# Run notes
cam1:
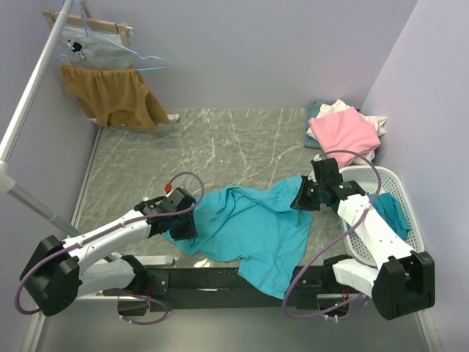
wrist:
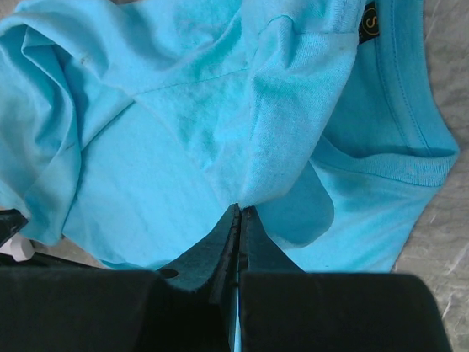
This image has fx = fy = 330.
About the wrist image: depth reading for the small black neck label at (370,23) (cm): 16.7
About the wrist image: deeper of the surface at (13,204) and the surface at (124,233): surface at (13,204)
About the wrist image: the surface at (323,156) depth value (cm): 20.4
